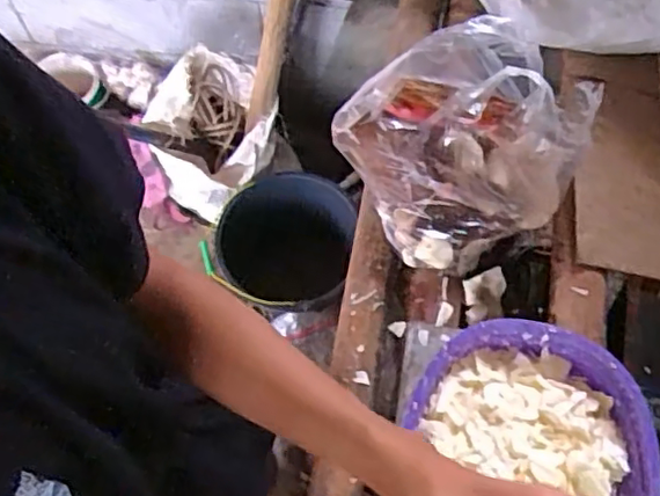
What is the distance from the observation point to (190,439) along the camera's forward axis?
21.74 inches

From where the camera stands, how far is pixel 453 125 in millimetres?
671

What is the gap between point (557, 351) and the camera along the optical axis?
62.1cm

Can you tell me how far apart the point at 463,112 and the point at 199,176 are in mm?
948

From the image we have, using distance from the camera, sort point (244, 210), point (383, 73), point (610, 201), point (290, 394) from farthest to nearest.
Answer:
point (244, 210)
point (610, 201)
point (383, 73)
point (290, 394)

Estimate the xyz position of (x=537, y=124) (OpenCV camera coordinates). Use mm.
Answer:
(209, -124, 691)

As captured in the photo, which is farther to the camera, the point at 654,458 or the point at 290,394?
the point at 654,458

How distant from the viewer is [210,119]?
154.1 cm

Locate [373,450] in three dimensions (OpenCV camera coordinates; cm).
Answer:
(2.6, 12.2, 41.2)

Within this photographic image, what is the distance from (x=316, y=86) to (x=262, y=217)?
377 millimetres

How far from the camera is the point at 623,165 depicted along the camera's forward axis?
0.793 m

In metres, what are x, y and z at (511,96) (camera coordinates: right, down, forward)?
(0.182, -0.152, 0.693)

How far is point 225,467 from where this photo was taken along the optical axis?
1.907 ft

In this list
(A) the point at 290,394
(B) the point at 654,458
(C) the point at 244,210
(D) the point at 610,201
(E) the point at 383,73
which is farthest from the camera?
(C) the point at 244,210

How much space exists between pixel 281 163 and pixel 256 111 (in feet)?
0.674

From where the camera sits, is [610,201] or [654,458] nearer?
[654,458]

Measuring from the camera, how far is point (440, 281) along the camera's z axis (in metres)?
0.699

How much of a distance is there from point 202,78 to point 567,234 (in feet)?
3.300

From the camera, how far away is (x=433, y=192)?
679mm

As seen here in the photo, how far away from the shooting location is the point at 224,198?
1.528 metres

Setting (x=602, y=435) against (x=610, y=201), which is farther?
(x=610, y=201)

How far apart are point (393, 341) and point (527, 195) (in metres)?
0.211

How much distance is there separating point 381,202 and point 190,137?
923mm
